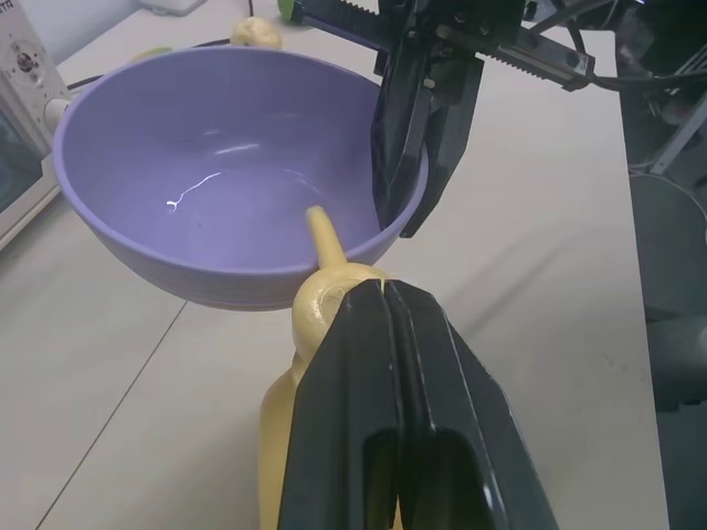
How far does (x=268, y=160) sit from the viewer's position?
0.218 metres

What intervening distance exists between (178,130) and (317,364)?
0.168 m

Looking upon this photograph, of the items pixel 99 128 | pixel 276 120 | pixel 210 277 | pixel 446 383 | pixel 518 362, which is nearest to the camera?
pixel 446 383

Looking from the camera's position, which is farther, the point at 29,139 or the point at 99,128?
the point at 29,139

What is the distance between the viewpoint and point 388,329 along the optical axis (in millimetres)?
72

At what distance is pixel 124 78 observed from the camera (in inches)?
6.66

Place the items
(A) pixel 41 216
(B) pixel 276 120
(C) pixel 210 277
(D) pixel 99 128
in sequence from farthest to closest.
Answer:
(A) pixel 41 216 > (B) pixel 276 120 > (D) pixel 99 128 > (C) pixel 210 277

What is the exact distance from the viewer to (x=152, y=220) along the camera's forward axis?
18.6 cm

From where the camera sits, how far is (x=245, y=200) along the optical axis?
206mm

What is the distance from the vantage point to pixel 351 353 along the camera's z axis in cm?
6.6

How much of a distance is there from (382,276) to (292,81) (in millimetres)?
137

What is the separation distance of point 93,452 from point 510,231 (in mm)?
381

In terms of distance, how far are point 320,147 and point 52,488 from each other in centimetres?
28.3

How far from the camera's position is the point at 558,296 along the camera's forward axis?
0.369 metres

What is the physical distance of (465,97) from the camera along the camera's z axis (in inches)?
6.67

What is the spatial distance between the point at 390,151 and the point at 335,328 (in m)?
0.106

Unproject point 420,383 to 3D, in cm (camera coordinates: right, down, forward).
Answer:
(1.0, 1.7, 6.1)

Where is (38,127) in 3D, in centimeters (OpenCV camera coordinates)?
(-26.4, -11.7, 36.5)

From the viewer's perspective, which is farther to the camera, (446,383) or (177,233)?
(177,233)

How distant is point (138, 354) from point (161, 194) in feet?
0.636

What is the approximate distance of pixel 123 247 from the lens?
12.0cm

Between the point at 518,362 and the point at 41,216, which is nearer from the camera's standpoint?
the point at 518,362

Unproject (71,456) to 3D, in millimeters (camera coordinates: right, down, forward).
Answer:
(-192, 131, 296)
